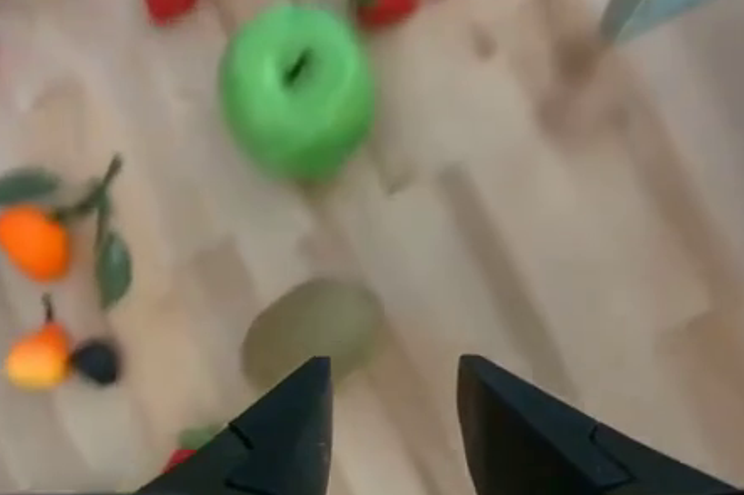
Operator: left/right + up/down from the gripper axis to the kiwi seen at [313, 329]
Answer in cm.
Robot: Move the gripper 3.0 cm left and 5.0 cm down.
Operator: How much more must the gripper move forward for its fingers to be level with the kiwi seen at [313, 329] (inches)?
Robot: 5.4 in forward.
